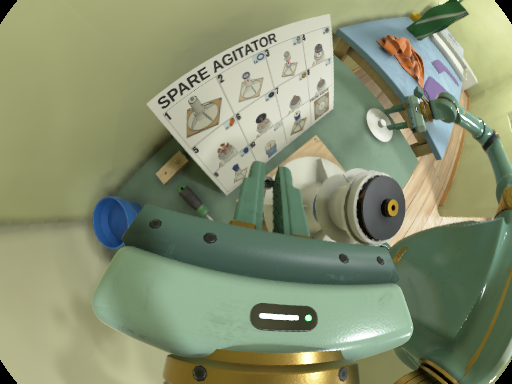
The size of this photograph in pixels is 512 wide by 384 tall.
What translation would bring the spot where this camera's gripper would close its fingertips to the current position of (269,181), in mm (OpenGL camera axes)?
(0, -6, 1)

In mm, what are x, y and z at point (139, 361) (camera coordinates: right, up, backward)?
(-275, -401, -239)

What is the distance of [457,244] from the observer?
0.730 feet

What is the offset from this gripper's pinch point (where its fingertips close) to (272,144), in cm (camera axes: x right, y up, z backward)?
(3.0, 10.3, -29.3)

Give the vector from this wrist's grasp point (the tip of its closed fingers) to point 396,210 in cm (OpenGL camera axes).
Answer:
(16.9, -3.8, -3.6)

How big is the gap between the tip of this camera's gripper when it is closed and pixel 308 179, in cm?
31.5

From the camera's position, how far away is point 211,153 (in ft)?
1.134

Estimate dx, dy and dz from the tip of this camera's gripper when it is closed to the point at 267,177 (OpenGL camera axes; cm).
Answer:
(-0.1, -0.3, 0.2)

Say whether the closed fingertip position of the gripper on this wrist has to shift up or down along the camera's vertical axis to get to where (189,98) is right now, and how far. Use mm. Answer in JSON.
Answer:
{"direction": "up", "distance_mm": 128}

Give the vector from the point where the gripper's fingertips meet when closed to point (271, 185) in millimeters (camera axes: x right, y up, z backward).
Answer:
(2, -9, 2)

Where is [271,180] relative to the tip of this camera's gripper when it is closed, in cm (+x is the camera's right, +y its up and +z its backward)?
(0.2, -0.5, 0.1)

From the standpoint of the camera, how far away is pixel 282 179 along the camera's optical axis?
129 millimetres

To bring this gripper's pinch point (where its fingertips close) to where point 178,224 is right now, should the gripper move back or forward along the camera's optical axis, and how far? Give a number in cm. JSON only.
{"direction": "back", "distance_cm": 9.1}

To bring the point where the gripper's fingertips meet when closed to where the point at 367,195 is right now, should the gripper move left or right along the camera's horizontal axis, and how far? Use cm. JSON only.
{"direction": "right", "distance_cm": 12.7}

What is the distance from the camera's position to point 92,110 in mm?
206

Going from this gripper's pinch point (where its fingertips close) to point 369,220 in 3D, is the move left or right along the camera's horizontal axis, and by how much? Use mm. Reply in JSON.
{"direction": "right", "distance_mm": 130}

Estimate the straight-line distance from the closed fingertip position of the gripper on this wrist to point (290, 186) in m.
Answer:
0.034
